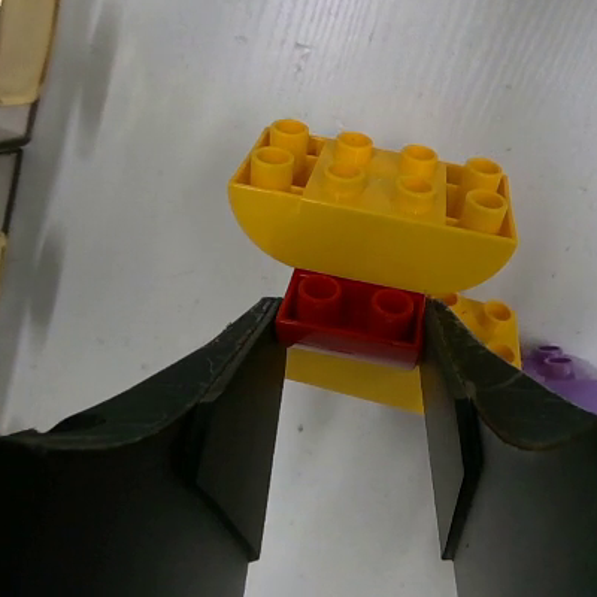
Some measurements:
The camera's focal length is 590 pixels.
The rounded underside located at (370, 200) is located 36 mm from the end effector's fingertips.
The small red studded plastic brick located at (348, 315) is located 21 mm from the end effector's fingertips.
